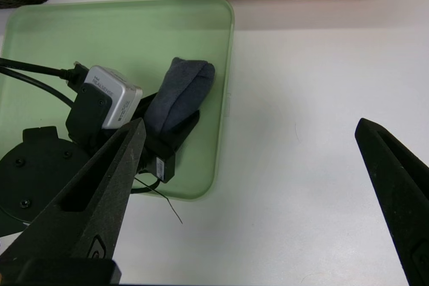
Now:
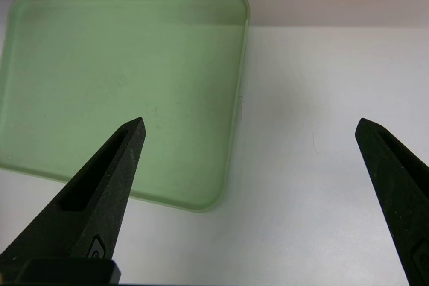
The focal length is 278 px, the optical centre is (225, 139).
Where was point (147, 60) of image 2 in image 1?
[141, 64]
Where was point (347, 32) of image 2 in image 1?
[321, 33]
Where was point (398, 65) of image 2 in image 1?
[367, 61]
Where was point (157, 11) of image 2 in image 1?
[149, 19]
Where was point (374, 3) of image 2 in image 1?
[344, 8]
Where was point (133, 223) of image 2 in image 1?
[128, 217]
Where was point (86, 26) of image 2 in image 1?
[81, 34]
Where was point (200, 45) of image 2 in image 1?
[190, 48]
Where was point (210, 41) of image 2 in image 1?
[198, 45]
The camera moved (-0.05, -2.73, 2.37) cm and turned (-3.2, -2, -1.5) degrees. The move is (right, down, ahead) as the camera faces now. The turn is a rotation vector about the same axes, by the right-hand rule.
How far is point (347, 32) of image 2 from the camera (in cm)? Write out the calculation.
Same point in image 1: (321, 33)
Lens distortion: small
Corrected for the turn = (321, 33) rotated by (3.2, 2, 1.5) degrees = (337, 16)
Parallax in y = 16 − 32 = -16 px
Pixels from centre = 16 − 139 = -123 px
Depth = (focal length × move down − pixels from centre × move ahead) ÷ parallax = (278 × (-2.73) − (-123) × 2.37) ÷ (-16) = (-758.94 − (-291.51)) ÷ (-16) = -467.43 ÷ (-16) = 29.2 cm
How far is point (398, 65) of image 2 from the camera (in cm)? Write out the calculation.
Same point in image 1: (367, 61)
Lens distortion: small
Corrected for the turn = (367, 61) rotated by (3.2, 2, 1.5) degrees = (384, 46)
Parallax in y = 46 − 65 = -19 px
Pixels from centre = 46 − 139 = -93 px
Depth = (focal length × move down − pixels from centre × move ahead) ÷ parallax = (278 × (-2.73) − (-93) × 2.37) ÷ (-19) = (-758.94 − (-220.41)) ÷ (-19) = -538.53 ÷ (-19) = 28.3 cm
